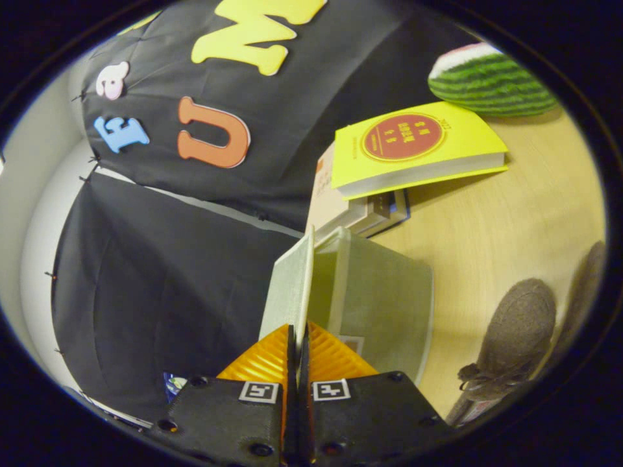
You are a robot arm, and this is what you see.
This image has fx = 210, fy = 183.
- depth of the black booth wall at (165, 292): 697 millimeters
- distance the black booth wall at (165, 292) to the yellow book at (418, 148): 990 millimeters
- the pale green storage box at (379, 298) distance to camera: 184 millimeters
- the spot at pixel (350, 243) depth (from camera): 189 millimeters
- lens-to-spot at pixel (176, 172) distance: 778 millimeters
- the yellow book at (418, 148) distance from viewpoint: 244 millimeters
